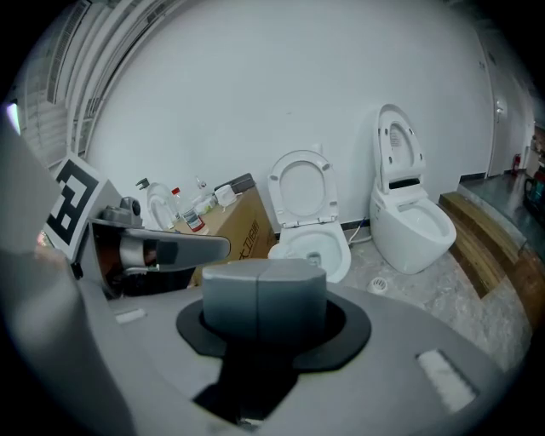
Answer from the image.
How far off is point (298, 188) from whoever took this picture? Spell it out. sixty-seven centimetres
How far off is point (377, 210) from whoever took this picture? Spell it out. seventy-three centimetres
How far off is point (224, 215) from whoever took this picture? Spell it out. sixty-two centimetres
